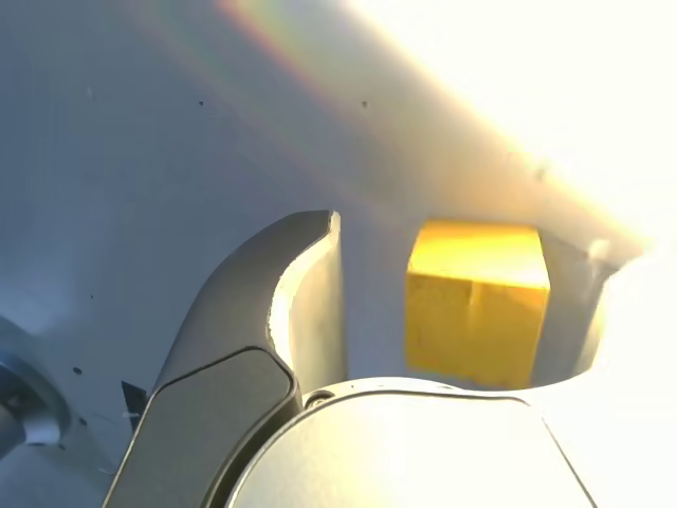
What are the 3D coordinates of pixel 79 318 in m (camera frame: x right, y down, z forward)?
(-0.168, 0.042, 0.269)

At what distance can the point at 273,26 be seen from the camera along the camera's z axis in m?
0.14

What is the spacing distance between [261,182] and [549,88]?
0.11m

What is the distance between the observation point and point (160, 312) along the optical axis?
0.783 feet

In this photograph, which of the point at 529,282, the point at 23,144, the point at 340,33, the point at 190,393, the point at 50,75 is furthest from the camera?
the point at 23,144

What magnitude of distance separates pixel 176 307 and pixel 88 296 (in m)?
0.07

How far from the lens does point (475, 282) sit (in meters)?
0.11

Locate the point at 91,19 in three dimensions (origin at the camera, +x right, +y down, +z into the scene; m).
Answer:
(-0.098, -0.094, 0.163)

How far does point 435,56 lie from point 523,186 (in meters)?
0.05

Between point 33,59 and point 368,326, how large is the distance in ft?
0.63

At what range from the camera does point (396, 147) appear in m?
0.15

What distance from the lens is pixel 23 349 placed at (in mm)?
314

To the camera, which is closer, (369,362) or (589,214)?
(589,214)

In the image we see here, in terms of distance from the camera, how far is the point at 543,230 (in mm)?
143

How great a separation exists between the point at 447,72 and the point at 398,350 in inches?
4.76

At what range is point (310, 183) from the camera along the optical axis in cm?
16.5

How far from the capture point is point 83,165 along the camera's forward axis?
0.664 ft

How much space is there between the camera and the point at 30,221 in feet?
0.78

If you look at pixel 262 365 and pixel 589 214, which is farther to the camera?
pixel 589 214

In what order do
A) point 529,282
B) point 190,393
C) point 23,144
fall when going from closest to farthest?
point 190,393, point 529,282, point 23,144

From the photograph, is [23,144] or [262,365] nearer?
[262,365]

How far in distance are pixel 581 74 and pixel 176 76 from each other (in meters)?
0.14

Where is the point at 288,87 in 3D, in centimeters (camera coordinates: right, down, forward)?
(-1.7, -6.0, 14.9)
